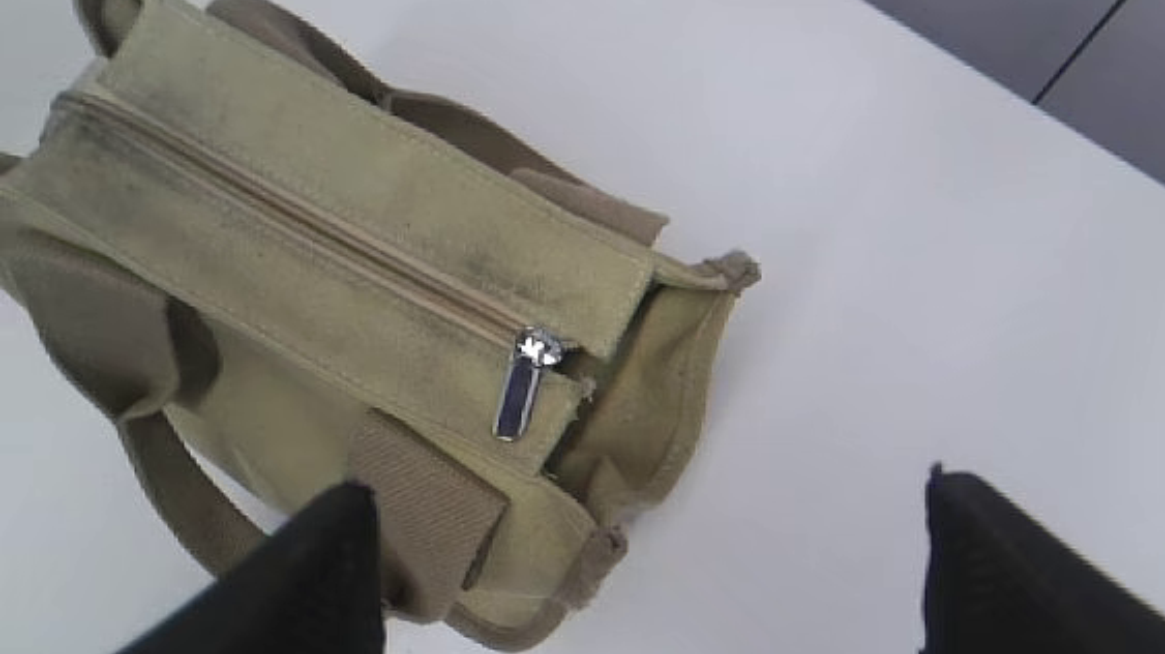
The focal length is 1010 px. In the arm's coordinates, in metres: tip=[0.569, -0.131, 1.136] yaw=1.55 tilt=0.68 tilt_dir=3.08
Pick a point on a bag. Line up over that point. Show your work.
Bag: at (270, 286)
Where the gripper would land: (615, 603)
Offset right in the image ~ -0.110 m
Offset up in the image ~ 0.095 m
Image right, in the arm's axes = (cos(yaw), sin(yaw)) = (cos(1.55), sin(1.55)) = (0.021, 1.000)
Image up, in the arm's axes = (-sin(yaw), cos(yaw)) = (-1.000, 0.021)
Move = offset right * image right + offset up * image up = -0.110 * (0.021, 1.000) + 0.095 * (-1.000, 0.021) = (-0.097, -0.108) m
New position = tip + move = (0.569, -0.131) + (-0.097, -0.108) = (0.472, -0.239) m
Length of the move = sqrt((-0.097)**2 + (-0.108)**2) = 0.145 m
Already lined up (within 0.02 m)? 0.145 >= 0.02, so no
